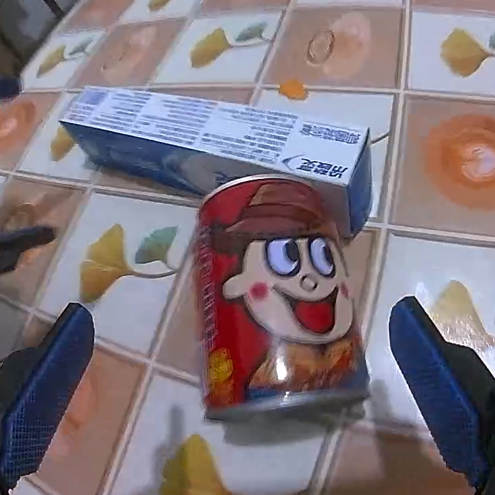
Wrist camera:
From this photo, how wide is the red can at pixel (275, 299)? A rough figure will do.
It measures about 0.06 meters.
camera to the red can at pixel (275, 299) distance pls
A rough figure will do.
0.14 meters or so.
